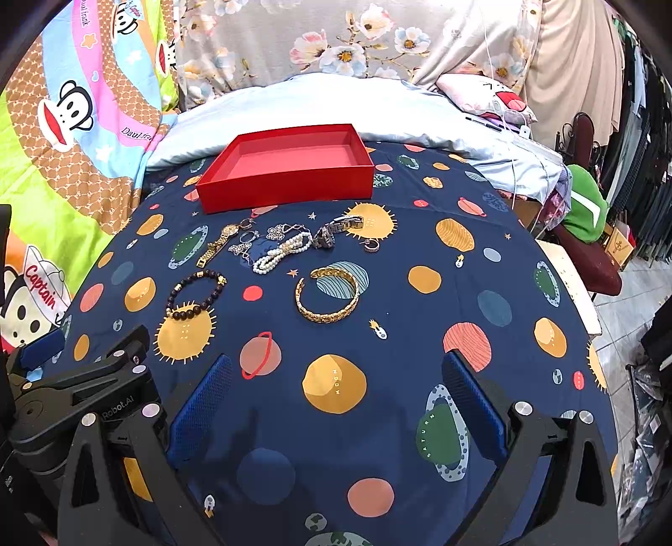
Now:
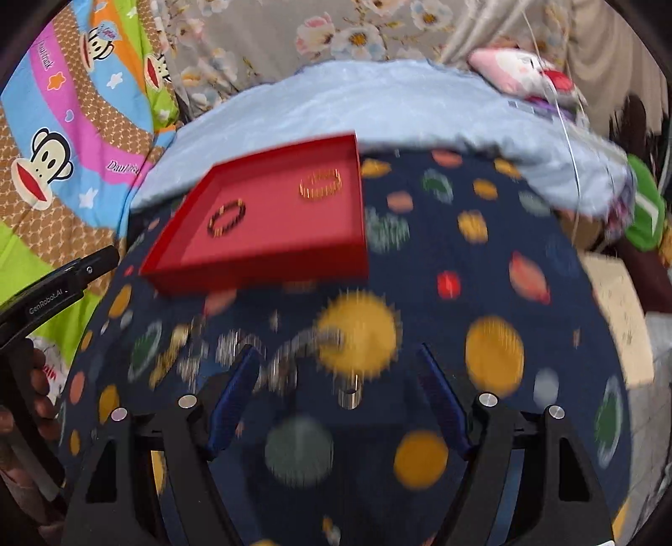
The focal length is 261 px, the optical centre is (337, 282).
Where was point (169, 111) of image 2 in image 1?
[170, 97]
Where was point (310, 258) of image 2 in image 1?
[339, 177]
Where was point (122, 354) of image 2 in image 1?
[159, 254]
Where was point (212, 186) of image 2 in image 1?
[236, 150]
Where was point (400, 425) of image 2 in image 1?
[406, 261]
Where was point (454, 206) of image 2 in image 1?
[420, 171]
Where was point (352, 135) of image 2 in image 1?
[350, 124]
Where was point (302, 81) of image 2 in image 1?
[294, 86]
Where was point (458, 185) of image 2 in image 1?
[422, 162]
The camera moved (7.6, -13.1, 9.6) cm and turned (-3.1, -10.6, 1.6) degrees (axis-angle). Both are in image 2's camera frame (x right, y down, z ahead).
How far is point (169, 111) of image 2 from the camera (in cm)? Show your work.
Same point in image 1: (170, 97)
Lens distortion: too large to triangulate
Estimated depth ≈ 68.4 cm
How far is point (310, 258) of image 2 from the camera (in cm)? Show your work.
Same point in image 1: (339, 177)
Lens distortion: too large to triangulate
Estimated depth ≈ 20.1 cm
